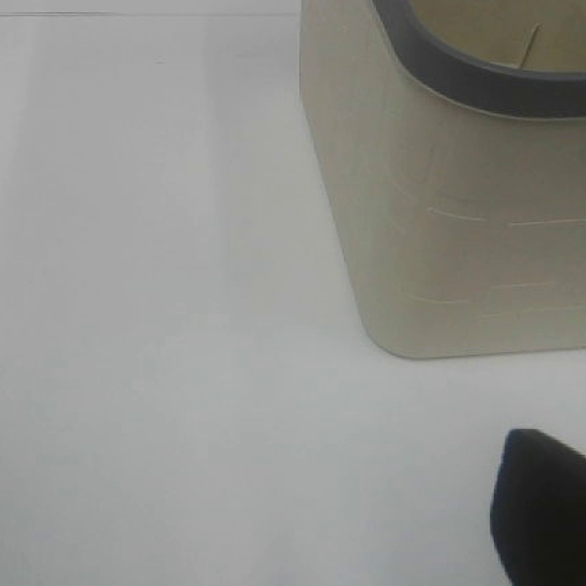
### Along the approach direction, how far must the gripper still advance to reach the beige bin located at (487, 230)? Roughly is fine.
0.21 metres

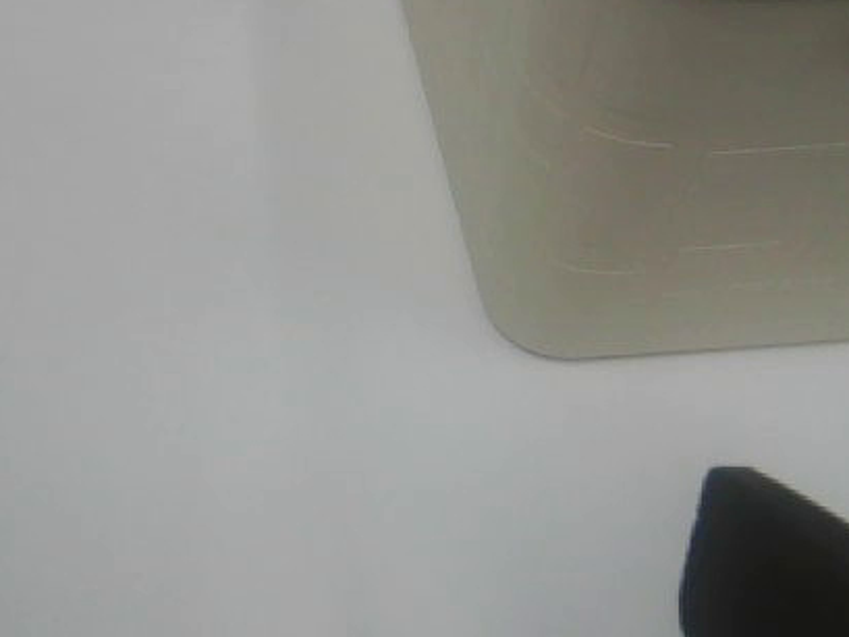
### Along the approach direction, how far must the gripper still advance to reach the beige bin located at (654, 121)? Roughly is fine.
0.20 metres

